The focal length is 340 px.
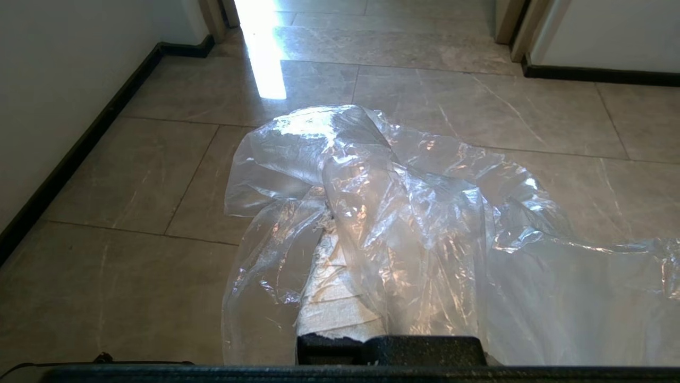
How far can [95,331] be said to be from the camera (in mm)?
731

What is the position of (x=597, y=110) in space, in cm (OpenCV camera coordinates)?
(82.4, -26.6, 109.4)

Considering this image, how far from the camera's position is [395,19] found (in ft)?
4.787

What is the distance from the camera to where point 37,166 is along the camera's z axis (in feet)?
2.965

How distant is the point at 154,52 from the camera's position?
1.290 metres

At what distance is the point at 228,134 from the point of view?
3.528 feet

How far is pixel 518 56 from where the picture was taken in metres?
1.240

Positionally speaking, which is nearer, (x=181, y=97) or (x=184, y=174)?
(x=184, y=174)

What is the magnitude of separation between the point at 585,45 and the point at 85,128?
1.578 meters

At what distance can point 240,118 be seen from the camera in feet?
3.668

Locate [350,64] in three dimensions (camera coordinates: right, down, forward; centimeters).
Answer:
(3.7, -47.7, 127.6)

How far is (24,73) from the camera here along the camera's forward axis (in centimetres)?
84.9

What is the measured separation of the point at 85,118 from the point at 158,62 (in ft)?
1.310

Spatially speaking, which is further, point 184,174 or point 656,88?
point 656,88

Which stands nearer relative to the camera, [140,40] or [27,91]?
[27,91]

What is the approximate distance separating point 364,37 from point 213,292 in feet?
3.647

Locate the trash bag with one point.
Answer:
(414, 213)

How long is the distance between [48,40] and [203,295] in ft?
2.582
